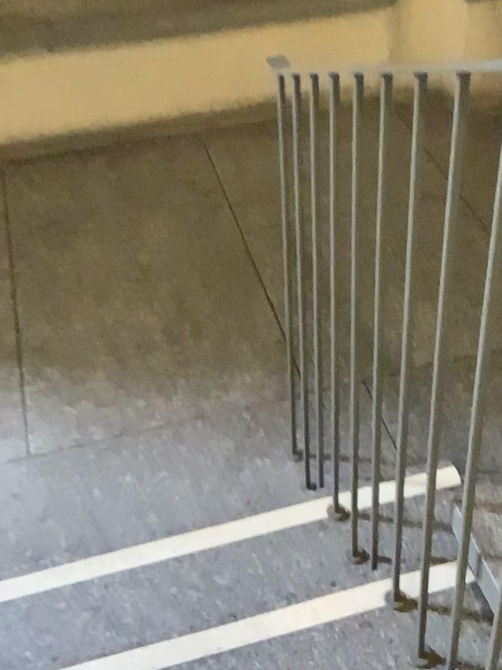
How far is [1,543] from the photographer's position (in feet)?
7.53

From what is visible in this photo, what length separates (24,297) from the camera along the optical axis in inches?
118

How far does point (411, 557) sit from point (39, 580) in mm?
725

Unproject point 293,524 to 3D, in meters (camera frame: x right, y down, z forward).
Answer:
(0.09, 0.39, 2.13)

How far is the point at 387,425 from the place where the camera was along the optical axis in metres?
2.25

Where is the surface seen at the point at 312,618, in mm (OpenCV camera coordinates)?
(106, 475, 1739)

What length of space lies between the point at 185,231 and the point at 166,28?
2.39ft

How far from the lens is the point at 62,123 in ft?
11.7

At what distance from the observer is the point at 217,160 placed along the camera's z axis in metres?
3.51

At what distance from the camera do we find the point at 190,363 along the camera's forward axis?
272 centimetres

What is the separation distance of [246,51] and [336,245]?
210 cm

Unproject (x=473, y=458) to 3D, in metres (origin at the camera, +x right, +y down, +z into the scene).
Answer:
(0.30, 0.17, 1.37)

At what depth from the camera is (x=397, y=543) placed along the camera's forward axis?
202 cm

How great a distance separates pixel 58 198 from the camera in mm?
3385

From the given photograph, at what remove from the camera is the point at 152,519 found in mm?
2343
